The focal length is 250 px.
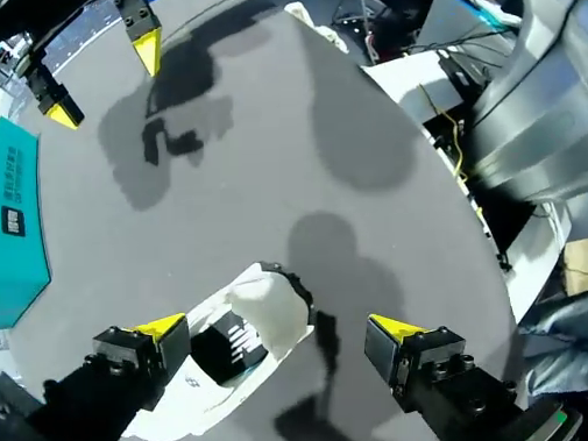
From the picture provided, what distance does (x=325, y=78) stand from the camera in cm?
30.7

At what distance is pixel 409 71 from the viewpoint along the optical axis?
1.857 ft

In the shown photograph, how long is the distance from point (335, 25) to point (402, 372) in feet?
6.109

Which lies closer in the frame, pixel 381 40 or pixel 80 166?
pixel 80 166

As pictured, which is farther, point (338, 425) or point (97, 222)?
point (97, 222)

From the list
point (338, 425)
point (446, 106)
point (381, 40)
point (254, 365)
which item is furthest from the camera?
point (381, 40)

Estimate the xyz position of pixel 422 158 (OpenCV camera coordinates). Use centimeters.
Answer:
(16.5, -8.1, 28.1)

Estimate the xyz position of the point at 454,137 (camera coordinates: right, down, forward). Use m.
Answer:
(0.433, -0.227, 0.536)

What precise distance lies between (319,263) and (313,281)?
1.9cm

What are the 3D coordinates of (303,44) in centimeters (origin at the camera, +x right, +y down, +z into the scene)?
(1.6, -28.4, 32.4)

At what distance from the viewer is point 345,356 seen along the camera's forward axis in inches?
9.29

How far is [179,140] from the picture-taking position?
29.1 centimetres

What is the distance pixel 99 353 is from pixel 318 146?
0.927 feet

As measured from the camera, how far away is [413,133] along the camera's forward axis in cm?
28.9

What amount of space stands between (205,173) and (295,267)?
15.2 centimetres

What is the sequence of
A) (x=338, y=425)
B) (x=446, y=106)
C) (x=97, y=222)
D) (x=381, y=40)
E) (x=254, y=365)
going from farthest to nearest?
1. (x=381, y=40)
2. (x=446, y=106)
3. (x=97, y=222)
4. (x=338, y=425)
5. (x=254, y=365)

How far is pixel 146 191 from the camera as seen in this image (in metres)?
0.278

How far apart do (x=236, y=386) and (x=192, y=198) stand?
0.210 metres

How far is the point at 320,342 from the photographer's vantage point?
0.240m

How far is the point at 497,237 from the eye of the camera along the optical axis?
531 mm

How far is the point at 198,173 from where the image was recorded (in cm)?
28.0

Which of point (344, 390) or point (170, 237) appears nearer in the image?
point (344, 390)

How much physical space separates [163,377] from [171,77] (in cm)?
41.3
